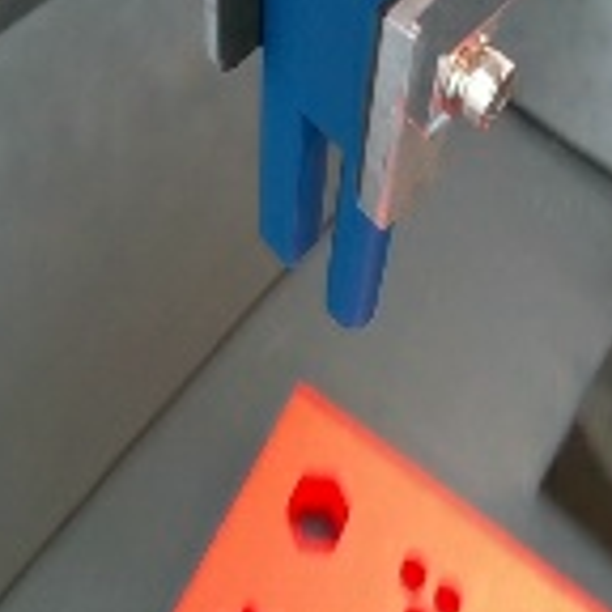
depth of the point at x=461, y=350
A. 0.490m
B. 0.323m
A. 0.490m
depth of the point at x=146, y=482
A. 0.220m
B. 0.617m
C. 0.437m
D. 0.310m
C. 0.437m
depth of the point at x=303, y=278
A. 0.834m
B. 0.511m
B. 0.511m
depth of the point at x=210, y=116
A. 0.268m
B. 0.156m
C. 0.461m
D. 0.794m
C. 0.461m
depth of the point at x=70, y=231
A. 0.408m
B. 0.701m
A. 0.408m
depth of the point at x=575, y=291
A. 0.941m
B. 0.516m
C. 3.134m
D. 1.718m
B. 0.516m
